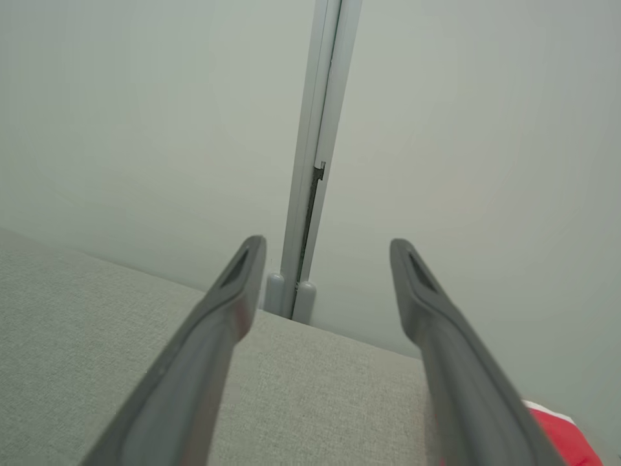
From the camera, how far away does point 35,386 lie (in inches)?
10.25

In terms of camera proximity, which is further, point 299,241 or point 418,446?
point 299,241

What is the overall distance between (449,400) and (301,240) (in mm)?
578

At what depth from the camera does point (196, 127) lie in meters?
0.60

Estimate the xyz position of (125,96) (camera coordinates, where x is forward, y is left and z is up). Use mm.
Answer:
(619, 357, 264)

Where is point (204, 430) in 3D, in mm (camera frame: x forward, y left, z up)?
(62, 21, -39)

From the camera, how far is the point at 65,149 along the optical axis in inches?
28.26

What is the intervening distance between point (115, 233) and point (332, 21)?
26.10 inches

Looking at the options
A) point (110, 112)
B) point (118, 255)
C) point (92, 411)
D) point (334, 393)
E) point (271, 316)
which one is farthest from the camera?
point (118, 255)

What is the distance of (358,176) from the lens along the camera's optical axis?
1.785ft

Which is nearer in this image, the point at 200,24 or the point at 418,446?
the point at 418,446

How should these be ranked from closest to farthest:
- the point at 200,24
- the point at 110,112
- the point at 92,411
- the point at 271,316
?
the point at 92,411 < the point at 271,316 < the point at 200,24 < the point at 110,112

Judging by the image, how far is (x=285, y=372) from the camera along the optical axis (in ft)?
1.03

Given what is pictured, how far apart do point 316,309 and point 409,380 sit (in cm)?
36.9

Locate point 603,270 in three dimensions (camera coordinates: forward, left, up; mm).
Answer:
(478, -481, -62)

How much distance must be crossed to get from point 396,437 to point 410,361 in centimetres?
12.1

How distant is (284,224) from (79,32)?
20.75 inches

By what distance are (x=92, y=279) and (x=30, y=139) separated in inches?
22.31

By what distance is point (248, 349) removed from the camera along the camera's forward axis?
336 millimetres

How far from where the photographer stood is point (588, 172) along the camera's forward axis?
0.43m

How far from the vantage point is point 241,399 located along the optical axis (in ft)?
0.92

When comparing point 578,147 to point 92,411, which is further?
point 578,147

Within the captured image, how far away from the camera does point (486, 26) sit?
40.8cm
